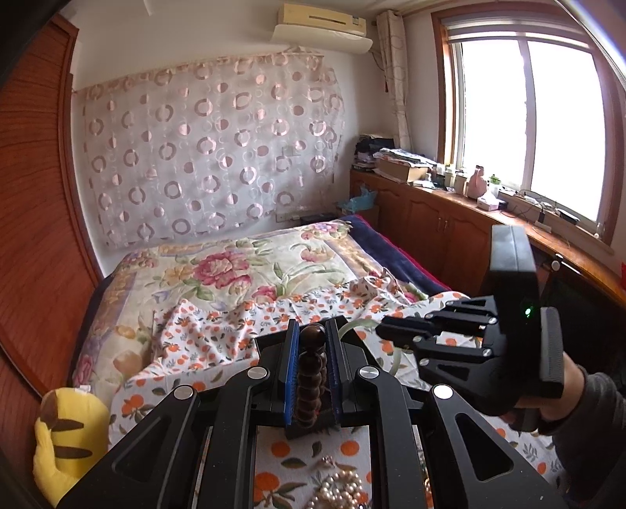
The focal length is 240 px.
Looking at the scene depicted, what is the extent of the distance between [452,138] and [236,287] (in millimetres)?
1955

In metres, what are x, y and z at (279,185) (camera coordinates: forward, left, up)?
(1.994, 0.287, 0.701)

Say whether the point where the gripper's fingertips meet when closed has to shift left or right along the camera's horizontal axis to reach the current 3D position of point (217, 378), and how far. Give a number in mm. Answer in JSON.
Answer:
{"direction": "left", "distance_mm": 134}

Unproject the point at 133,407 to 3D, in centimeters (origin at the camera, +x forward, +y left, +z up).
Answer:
(22.7, 25.7, -20.2)

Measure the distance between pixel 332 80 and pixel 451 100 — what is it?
1048mm

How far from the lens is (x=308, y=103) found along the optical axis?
170.9 centimetres

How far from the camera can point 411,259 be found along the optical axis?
43.98 inches

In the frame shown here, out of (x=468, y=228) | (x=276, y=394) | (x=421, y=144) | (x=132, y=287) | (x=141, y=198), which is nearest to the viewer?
(x=276, y=394)

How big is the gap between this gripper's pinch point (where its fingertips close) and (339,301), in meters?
0.727

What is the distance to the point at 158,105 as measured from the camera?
1.250 metres

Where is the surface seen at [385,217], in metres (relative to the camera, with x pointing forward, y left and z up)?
(1.902, -0.602, 0.407)

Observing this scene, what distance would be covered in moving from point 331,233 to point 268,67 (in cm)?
149.9

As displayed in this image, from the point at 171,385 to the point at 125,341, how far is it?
502 mm

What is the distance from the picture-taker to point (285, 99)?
1628 mm

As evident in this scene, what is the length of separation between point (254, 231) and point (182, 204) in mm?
688

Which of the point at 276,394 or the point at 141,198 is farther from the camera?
the point at 141,198

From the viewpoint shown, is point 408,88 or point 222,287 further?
point 408,88

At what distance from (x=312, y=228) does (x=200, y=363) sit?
102.7cm

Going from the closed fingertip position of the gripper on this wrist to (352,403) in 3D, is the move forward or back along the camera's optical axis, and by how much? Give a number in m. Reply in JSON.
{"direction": "back", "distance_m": 0.063}

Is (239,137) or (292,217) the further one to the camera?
(292,217)

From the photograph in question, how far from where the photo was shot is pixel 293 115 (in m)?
1.719

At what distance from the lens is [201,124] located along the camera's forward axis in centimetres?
148.0

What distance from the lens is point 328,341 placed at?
103mm

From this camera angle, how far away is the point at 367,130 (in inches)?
80.10

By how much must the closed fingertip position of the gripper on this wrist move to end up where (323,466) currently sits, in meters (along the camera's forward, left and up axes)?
(0.065, -0.012, -0.183)

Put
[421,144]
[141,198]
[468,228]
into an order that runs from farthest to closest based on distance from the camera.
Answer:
1. [421,144]
2. [141,198]
3. [468,228]

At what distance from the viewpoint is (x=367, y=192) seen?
1947mm
